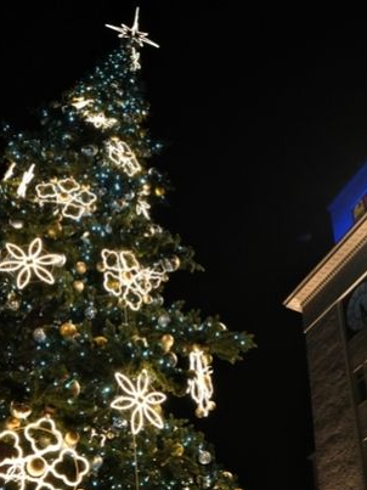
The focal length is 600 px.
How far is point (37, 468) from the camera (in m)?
5.73
